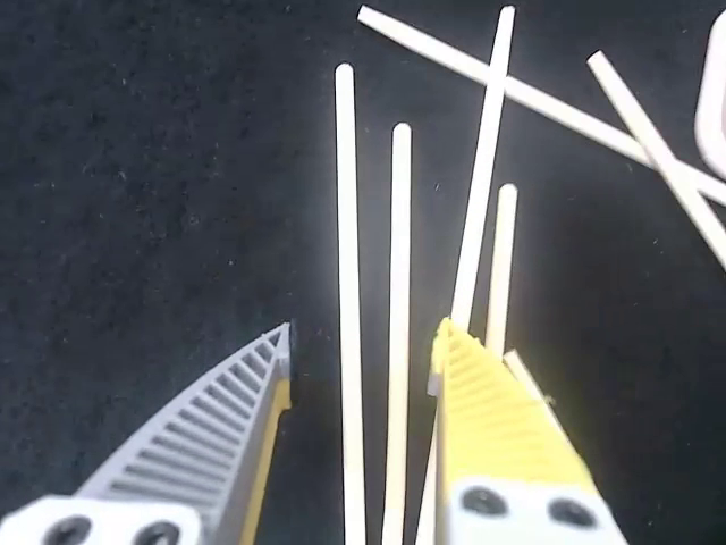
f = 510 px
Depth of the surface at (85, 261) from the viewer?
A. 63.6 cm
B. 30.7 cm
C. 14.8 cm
C
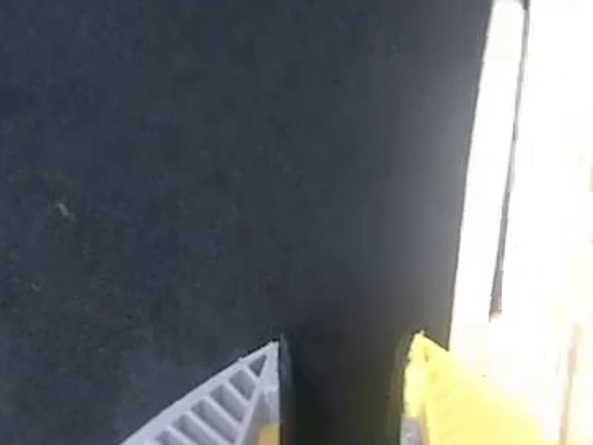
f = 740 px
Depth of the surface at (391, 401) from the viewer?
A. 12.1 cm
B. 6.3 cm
A
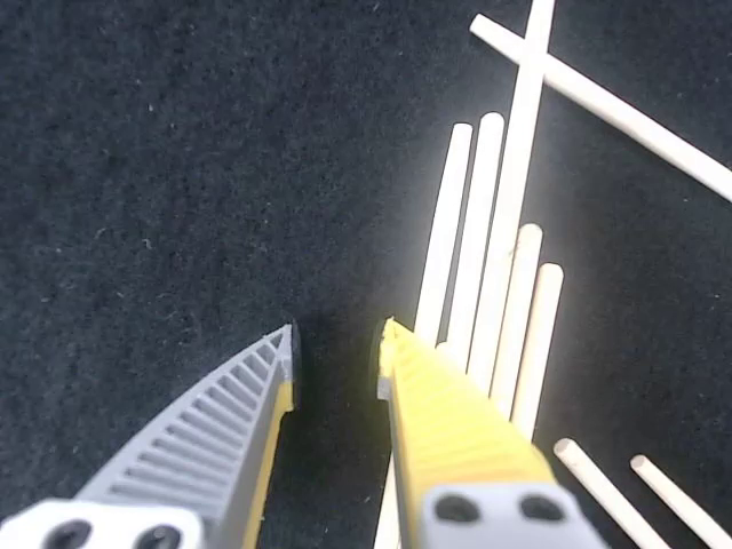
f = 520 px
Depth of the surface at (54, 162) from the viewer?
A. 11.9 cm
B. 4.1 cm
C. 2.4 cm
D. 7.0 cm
A
